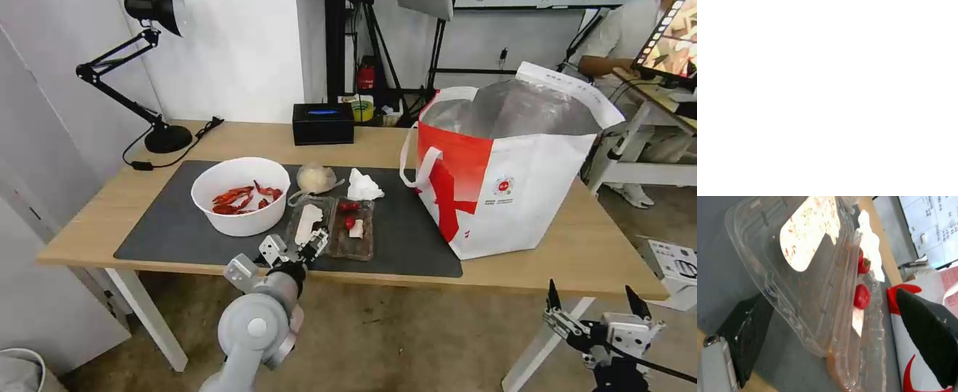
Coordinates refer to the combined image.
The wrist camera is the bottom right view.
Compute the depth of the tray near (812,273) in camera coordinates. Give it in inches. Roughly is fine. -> 7
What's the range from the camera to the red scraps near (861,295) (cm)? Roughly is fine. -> 21
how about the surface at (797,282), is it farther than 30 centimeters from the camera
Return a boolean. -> false
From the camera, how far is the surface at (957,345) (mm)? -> 72
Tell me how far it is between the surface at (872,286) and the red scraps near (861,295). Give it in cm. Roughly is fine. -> 9
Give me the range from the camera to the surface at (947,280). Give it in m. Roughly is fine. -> 0.34
